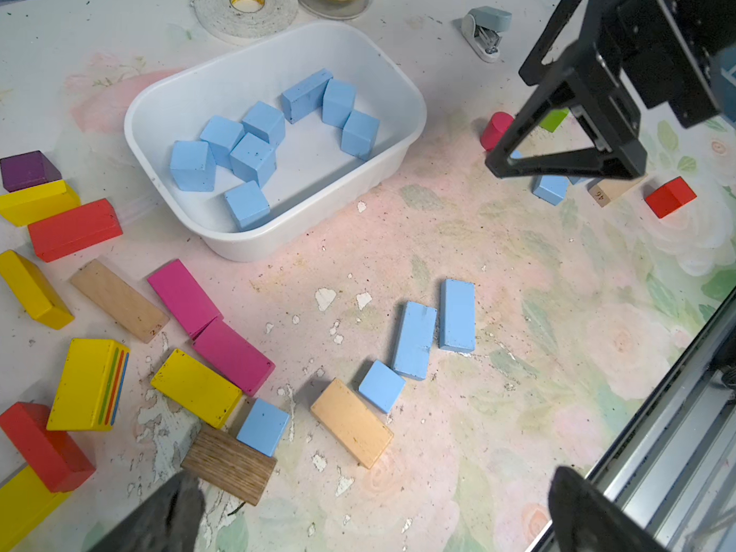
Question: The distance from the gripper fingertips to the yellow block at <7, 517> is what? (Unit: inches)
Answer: It measures 11.1 in.

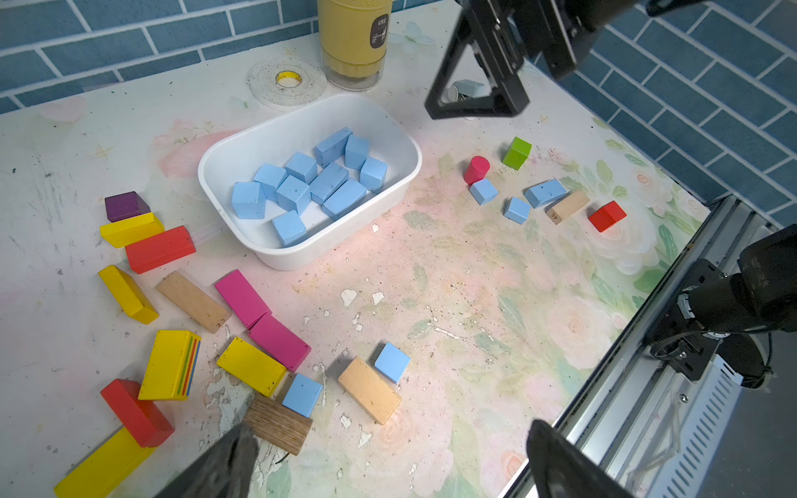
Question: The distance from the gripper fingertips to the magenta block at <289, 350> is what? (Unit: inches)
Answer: It measures 8.6 in.

